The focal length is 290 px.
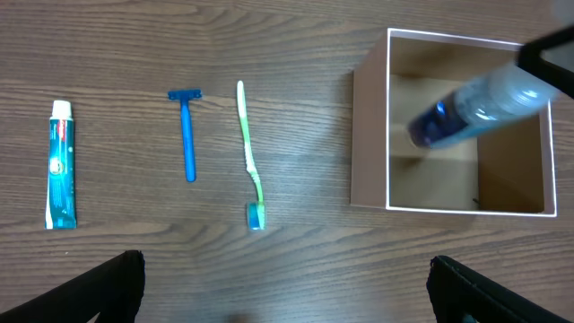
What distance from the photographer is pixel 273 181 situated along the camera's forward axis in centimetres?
37.0

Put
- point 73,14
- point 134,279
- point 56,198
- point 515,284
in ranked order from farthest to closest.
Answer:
point 515,284, point 73,14, point 56,198, point 134,279

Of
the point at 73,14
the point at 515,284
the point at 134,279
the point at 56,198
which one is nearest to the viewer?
the point at 134,279

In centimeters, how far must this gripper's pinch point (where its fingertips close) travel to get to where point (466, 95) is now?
25.0

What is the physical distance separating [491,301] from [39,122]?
0.45m

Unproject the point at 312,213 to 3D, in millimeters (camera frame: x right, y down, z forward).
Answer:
(31, 66, 371)

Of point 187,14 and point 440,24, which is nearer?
point 187,14

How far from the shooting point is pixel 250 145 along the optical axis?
37.2cm

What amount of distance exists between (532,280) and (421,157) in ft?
0.75

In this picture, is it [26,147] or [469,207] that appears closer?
[26,147]

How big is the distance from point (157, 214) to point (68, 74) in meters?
0.20

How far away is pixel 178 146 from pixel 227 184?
0.08m

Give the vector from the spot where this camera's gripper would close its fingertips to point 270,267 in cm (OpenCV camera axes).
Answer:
(-2.1, 9.6, 26.2)

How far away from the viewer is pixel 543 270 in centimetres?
40.0

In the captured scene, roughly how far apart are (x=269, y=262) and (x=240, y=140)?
0.16 meters

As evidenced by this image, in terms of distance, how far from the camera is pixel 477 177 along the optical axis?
0.40m

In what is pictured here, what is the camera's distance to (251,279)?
353mm

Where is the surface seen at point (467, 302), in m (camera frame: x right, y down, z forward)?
(0.047, 0.037, 0.075)

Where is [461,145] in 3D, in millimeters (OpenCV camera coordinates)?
(244, -23, 407)

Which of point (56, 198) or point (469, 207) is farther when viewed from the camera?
point (469, 207)

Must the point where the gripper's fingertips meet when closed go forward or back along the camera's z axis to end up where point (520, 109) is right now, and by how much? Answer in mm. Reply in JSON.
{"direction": "forward", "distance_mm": 127}

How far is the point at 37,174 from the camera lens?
337mm

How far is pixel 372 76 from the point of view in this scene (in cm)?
33.2

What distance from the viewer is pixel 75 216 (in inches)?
13.14

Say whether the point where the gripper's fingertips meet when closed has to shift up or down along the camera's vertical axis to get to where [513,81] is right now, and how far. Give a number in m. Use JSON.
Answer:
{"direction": "up", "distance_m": 0.095}

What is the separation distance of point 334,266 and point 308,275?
0.04 m

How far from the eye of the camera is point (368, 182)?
1.054ft
